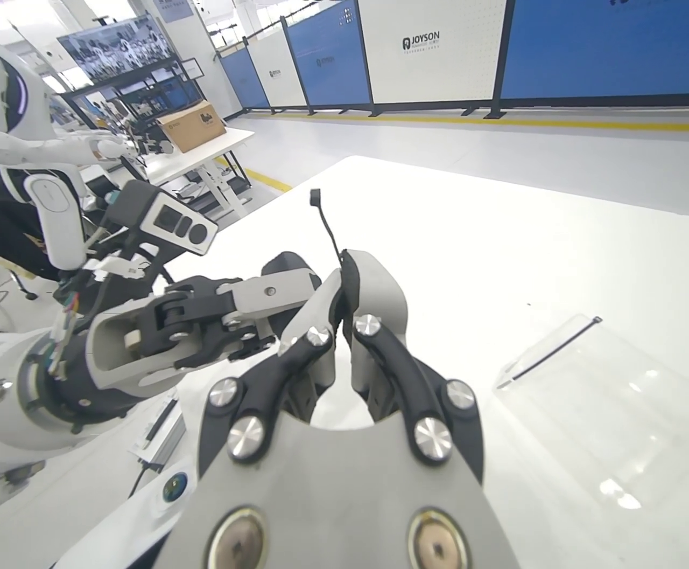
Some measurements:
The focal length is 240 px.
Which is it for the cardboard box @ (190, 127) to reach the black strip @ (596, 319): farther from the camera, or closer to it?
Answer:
closer
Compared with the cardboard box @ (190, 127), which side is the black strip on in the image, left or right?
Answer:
right
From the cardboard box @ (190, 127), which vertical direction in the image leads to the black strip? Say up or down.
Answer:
down
